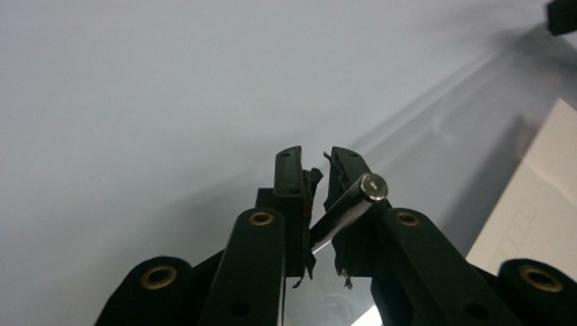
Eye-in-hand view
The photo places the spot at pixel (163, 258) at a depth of 64 mm.
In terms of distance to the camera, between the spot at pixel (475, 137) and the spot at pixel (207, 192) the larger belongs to the spot at pixel (475, 137).
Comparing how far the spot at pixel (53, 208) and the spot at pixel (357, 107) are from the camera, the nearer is the spot at pixel (53, 208).
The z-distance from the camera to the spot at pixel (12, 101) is 150 mm.
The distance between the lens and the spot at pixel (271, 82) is 193 mm.
